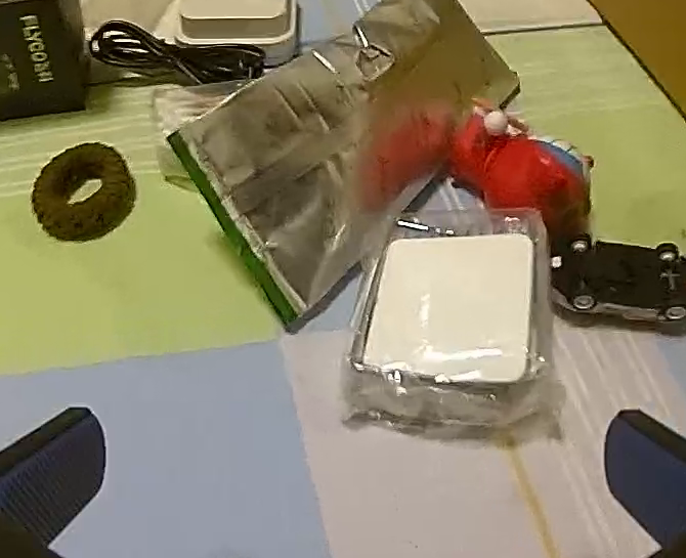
**How much further from the lens than point (250,378) is point (448,184)?
(A) 40 mm
(B) 64 mm**
B

**Which is the more distant of point (314,499) and point (18,204)?
(A) point (314,499)
(B) point (18,204)**
B

**Estimate the true distance between point (591,328) and point (448,184).
(A) 94 mm
(B) 188 mm
(C) 47 mm
(D) 23 mm**
A

**Please tell me the depth of point (499,377) as seen from the camera.
(A) 243 mm
(B) 530 mm
(C) 111 mm**
A

**Say the depth of point (26,479).
(A) 104 mm
(B) 57 mm**
A

**Point (26,479) is how far from point (499,377)?
(A) 169 mm
(B) 239 mm**
A

